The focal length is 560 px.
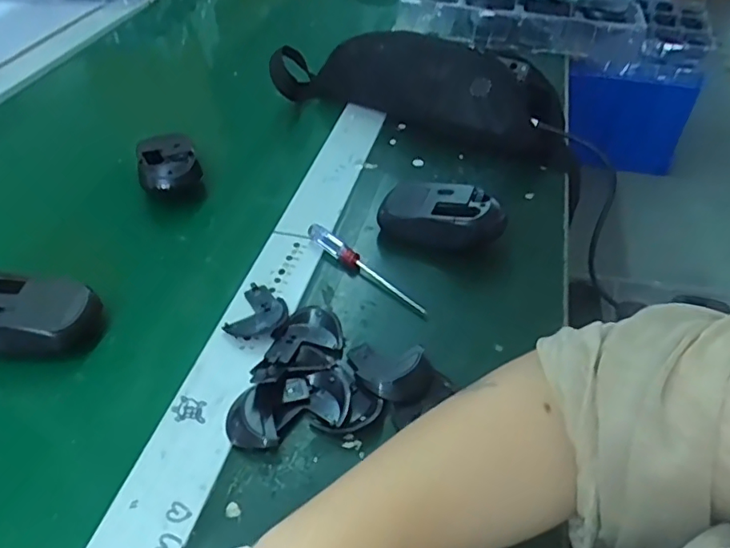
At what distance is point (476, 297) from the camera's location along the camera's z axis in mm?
443

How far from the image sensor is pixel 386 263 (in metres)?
0.466

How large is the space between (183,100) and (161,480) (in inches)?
32.73

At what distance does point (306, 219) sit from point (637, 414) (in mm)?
319

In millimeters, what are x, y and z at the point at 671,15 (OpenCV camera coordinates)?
(787, -662, 1441)

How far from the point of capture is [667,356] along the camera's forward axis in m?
0.256

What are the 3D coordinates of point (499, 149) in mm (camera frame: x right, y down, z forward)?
(130, -121, 546)

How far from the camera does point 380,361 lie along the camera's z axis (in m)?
0.376

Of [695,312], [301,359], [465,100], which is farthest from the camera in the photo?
[465,100]

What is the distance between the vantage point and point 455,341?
397 millimetres

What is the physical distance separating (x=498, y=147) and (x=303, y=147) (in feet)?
0.880

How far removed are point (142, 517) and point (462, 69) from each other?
0.464 m

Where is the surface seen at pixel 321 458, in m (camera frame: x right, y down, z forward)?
(-0.026, 0.110, 0.335)

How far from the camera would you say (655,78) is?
4.788 ft

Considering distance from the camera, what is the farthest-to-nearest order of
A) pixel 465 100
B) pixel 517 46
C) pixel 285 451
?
pixel 517 46, pixel 465 100, pixel 285 451

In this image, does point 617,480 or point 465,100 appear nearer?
point 617,480

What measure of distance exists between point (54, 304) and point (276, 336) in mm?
155

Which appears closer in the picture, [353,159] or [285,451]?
[285,451]

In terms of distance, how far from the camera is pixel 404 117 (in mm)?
603

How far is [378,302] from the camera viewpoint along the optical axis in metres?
0.429

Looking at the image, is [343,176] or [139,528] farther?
[343,176]

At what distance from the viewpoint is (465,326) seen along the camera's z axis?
0.411 m

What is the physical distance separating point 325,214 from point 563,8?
1.492 ft
